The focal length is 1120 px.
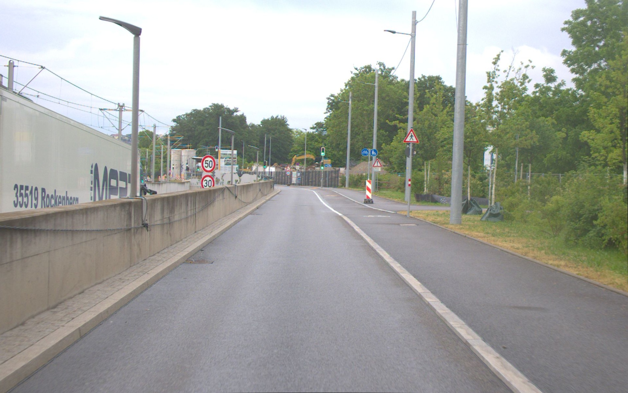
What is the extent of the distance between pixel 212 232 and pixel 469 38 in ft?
37.0

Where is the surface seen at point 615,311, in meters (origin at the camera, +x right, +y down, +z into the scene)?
(3.33, 1.30, 12.31)

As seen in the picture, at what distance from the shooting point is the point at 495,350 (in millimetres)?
9515

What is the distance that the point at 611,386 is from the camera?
26.1ft

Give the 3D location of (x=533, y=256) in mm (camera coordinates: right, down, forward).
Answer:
(4032, 1162, 20344)

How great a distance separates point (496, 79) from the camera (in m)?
37.6

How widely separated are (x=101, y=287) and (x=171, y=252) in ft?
20.5

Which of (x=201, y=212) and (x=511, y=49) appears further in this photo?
(x=511, y=49)

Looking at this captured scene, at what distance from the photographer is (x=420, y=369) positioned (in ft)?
29.3

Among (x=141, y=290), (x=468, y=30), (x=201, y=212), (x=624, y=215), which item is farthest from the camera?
(x=468, y=30)

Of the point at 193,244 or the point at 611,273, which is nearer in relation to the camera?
the point at 611,273

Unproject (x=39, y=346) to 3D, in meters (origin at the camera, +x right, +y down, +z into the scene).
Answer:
(-2.21, 1.23, 9.09)

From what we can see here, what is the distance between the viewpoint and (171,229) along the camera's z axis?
65.5 feet

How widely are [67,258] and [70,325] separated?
1381 mm

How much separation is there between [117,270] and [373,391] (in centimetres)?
711

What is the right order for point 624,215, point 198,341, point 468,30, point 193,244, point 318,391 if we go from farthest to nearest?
point 468,30 → point 193,244 → point 624,215 → point 198,341 → point 318,391

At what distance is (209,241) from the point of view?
76.1 ft

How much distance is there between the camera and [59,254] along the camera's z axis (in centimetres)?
1117

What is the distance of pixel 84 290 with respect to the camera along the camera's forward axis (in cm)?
1246

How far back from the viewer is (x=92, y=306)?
38.5 feet

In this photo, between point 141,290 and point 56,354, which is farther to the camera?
point 141,290

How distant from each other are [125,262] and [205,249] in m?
6.66

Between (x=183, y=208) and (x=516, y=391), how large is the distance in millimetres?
14750
